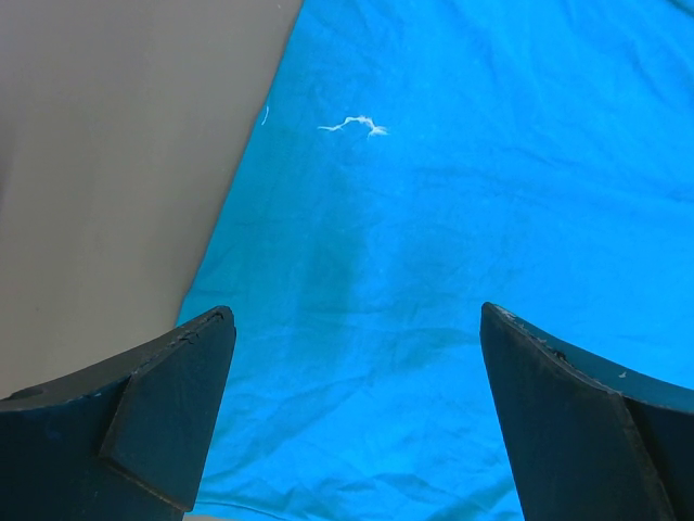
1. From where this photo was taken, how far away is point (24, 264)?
In camera coordinates, point (24, 264) has a depth of 20.3 centimetres.
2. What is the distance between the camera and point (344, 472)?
The distance between the lens and point (344, 472) is 20.5 centimetres.
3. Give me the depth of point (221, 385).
Measured from the camera, point (221, 385) is 13.5 centimetres away.
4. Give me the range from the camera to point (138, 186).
Point (138, 186) is at a depth of 21.2 centimetres.
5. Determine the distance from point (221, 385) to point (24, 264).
The segment joining point (221, 385) and point (24, 264) has a length of 14.1 centimetres.
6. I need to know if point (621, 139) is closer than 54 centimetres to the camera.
yes
